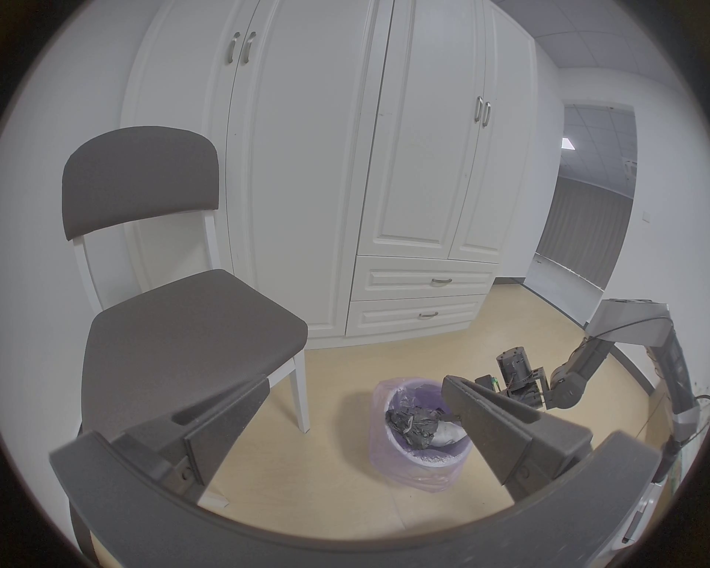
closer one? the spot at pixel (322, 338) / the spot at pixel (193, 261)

Closer: the spot at pixel (193, 261)

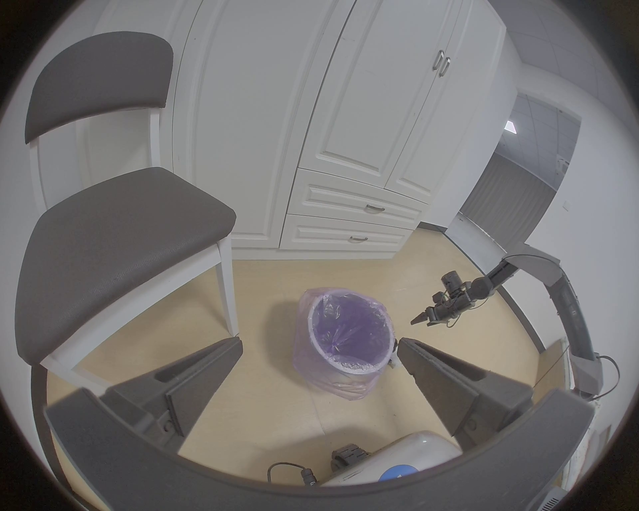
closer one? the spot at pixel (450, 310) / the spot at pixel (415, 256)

Closer: the spot at pixel (450, 310)

